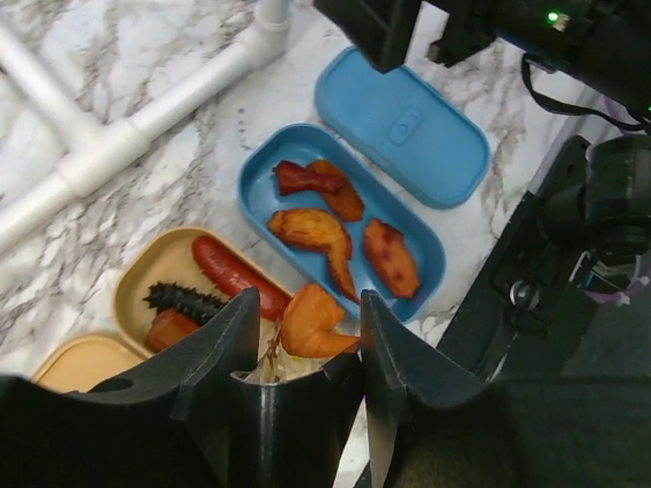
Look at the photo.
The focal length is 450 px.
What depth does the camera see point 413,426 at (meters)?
0.056 meters.
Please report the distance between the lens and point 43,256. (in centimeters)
36.5 centimeters.
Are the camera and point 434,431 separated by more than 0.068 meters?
No.
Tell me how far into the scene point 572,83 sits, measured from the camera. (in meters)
0.502 meters.
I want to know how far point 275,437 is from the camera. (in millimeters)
92 millimeters.
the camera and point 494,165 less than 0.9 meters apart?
Yes.
